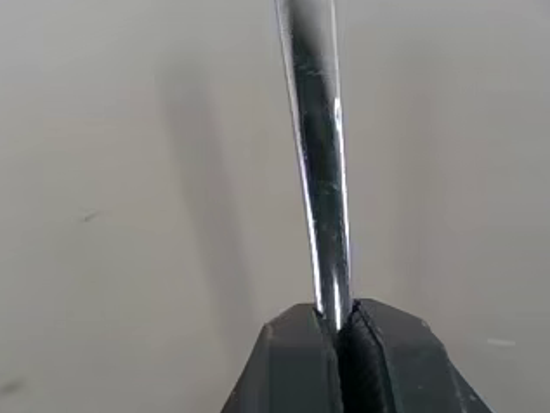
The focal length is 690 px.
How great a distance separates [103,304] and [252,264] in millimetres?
29

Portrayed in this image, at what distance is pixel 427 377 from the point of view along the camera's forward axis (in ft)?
0.229

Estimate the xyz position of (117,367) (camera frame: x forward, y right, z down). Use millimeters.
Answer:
(112, -26, 27)

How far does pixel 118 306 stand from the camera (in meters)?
0.125

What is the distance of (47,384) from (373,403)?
6.2 cm

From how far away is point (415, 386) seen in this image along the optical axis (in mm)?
69

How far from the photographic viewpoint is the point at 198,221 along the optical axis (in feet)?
0.472

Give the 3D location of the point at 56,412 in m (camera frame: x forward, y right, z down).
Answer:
(0.104, -0.034, 0.032)

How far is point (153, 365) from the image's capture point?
11.3cm

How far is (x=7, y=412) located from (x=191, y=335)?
0.032 metres

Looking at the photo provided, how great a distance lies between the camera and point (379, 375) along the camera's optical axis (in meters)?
0.070

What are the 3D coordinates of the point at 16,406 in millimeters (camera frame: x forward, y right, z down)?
(105, -41, 32)

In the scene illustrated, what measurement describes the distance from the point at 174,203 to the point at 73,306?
3.4 cm

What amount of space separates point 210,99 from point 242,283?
0.206 feet

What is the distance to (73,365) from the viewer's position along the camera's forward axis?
11.3 cm

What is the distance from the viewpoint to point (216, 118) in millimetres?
171

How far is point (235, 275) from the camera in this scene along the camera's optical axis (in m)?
0.131
